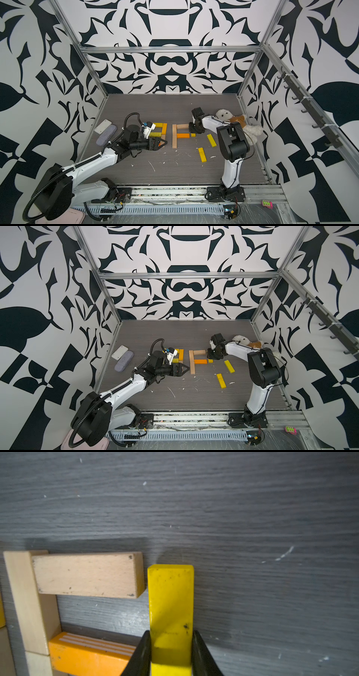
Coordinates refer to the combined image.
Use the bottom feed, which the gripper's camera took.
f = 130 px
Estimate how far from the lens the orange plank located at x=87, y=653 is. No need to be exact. 0.11 metres from the camera.
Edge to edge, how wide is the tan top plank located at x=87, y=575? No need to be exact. 0.03 metres or so.
